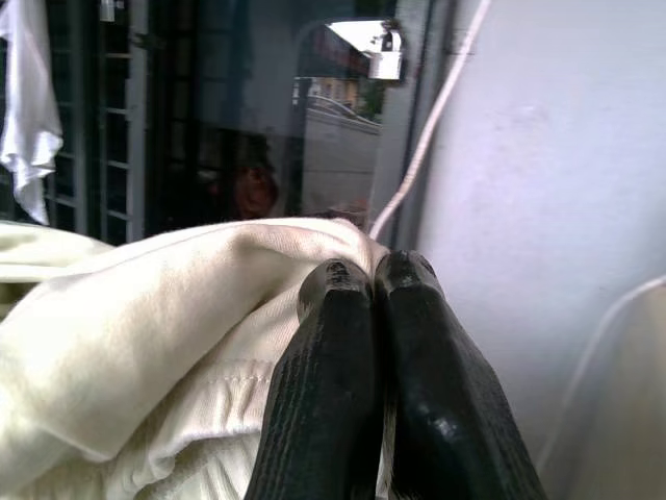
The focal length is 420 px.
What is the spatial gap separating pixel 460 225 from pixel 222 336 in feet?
2.184

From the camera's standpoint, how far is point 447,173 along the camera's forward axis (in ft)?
2.302

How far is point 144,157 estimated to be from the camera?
105.4 cm

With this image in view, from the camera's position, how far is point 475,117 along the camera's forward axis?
65.7 cm

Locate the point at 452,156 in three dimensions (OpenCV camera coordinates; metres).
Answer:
(0.191, -0.141, 0.689)

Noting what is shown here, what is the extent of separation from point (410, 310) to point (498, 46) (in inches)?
26.18

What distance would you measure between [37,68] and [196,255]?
1235mm

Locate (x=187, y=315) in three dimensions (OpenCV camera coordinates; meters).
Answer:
(-0.030, 0.014, 0.087)

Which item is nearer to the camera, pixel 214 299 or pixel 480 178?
pixel 214 299

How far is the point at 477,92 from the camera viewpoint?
2.121 feet

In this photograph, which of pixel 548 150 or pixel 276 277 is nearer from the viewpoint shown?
pixel 276 277

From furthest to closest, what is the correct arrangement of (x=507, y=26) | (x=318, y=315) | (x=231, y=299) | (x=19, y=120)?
(x=19, y=120), (x=507, y=26), (x=231, y=299), (x=318, y=315)

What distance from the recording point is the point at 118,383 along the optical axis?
0.081m

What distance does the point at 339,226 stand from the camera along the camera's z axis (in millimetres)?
98

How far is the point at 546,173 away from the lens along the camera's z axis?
0.625 meters

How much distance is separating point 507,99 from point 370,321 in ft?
2.143

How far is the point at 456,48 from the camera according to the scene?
64.1 centimetres

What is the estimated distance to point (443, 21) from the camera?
2.078 feet

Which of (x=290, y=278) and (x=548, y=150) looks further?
(x=548, y=150)

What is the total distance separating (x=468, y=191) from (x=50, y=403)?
683 millimetres

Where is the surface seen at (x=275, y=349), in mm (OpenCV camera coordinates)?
(-12, 22, 90)

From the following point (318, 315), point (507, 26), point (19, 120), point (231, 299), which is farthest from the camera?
point (19, 120)

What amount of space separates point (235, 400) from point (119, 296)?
3.1cm
